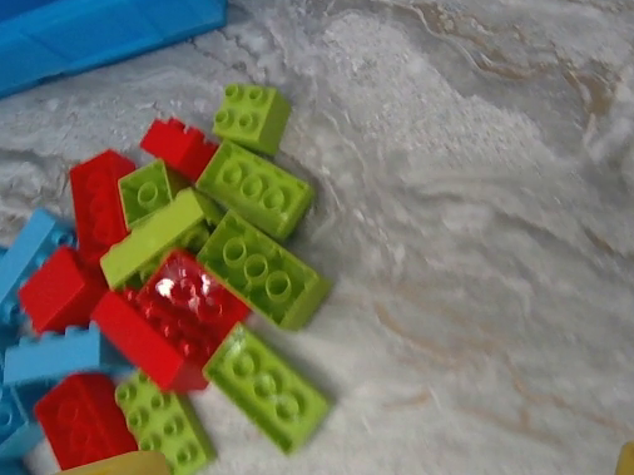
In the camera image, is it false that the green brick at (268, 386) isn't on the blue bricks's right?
yes

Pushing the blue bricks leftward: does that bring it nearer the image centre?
no

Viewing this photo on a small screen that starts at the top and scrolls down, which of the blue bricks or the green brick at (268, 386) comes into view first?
the blue bricks

